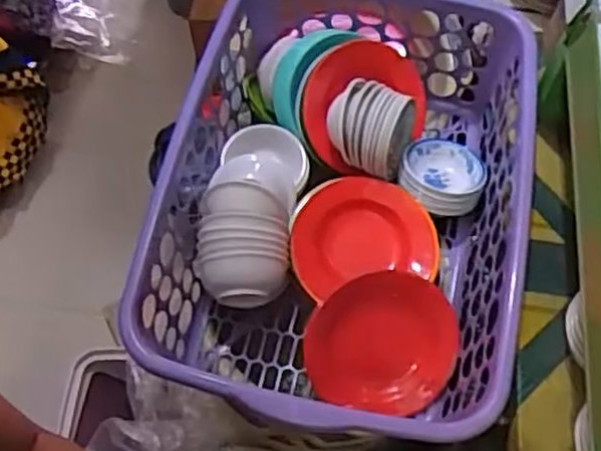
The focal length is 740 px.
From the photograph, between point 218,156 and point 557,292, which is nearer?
point 557,292

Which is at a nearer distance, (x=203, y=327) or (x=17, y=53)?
(x=203, y=327)

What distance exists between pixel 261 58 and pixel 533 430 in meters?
0.469

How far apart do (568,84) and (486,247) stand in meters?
0.167

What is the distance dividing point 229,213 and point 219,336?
0.419 feet

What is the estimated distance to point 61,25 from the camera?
1691 millimetres

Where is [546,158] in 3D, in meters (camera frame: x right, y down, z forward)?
(0.239, -0.065, 0.716)

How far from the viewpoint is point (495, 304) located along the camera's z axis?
24.93 inches

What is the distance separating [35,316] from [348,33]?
107.3 cm

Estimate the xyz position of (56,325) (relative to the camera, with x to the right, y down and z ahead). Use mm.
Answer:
(-514, 211, 1574)

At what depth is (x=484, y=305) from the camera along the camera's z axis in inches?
26.02

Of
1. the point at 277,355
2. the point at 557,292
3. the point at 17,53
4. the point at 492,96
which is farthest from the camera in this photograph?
the point at 17,53

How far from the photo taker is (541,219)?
2.248 feet

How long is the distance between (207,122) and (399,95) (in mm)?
198

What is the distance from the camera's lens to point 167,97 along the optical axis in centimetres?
192.2

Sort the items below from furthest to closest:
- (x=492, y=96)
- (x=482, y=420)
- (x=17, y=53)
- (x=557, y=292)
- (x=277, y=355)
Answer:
1. (x=17, y=53)
2. (x=492, y=96)
3. (x=277, y=355)
4. (x=557, y=292)
5. (x=482, y=420)

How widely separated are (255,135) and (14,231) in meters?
1.009

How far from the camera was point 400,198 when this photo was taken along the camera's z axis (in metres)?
0.733

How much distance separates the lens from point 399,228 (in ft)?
2.372

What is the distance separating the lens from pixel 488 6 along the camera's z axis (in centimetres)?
74.3

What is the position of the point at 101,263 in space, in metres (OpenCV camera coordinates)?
(-0.431, 0.083, 1.616)

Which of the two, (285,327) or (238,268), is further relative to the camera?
(285,327)

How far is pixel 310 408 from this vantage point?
56.3 centimetres
